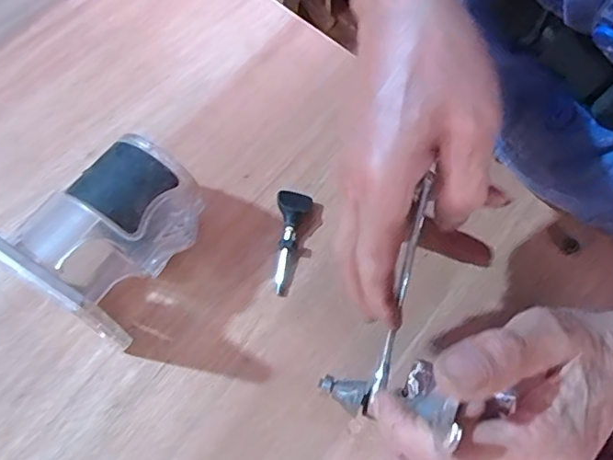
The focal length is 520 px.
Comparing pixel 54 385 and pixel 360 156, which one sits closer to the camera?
pixel 360 156

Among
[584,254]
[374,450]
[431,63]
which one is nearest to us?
[431,63]

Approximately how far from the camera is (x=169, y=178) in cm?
31.8

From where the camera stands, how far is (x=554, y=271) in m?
0.36

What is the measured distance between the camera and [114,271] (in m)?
0.35

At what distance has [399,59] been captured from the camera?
0.21 meters

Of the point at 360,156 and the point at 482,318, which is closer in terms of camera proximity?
the point at 360,156

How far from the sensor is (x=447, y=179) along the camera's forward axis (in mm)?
223

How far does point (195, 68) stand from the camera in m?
0.42

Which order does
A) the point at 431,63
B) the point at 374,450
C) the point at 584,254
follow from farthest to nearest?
the point at 584,254
the point at 374,450
the point at 431,63

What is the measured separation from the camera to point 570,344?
8.13 inches

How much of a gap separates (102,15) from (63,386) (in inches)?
11.89

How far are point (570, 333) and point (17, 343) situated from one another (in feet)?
1.07

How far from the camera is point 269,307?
353mm

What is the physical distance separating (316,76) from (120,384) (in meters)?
0.27

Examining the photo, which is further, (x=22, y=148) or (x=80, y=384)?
(x=22, y=148)

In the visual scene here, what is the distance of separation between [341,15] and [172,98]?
124.6cm

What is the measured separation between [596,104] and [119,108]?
0.33 metres

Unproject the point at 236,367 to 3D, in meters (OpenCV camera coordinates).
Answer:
(-0.045, 0.090, 0.340)

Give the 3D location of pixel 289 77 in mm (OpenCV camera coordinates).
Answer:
(-13, -123, 421)

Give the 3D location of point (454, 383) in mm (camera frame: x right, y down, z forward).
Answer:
(51, 52, 176)

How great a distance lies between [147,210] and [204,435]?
0.14 metres

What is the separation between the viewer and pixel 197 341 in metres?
0.34
